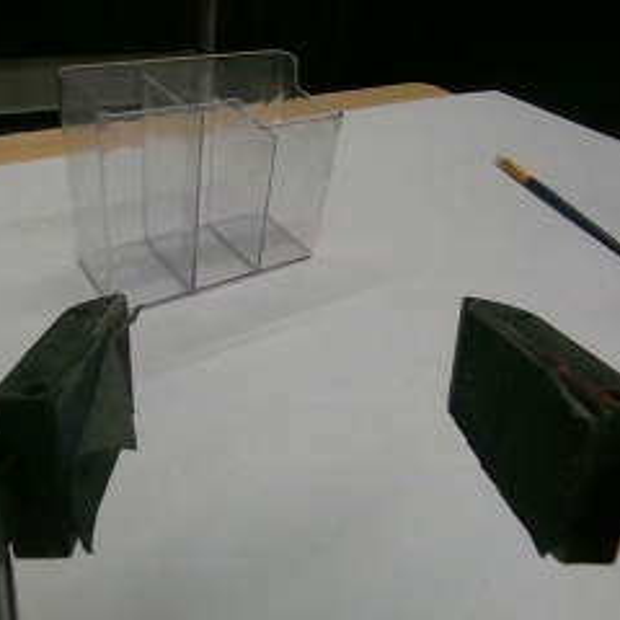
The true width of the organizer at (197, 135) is 13.2cm.
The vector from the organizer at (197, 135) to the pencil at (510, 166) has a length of 33.2cm.
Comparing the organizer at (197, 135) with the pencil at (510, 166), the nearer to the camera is the organizer.
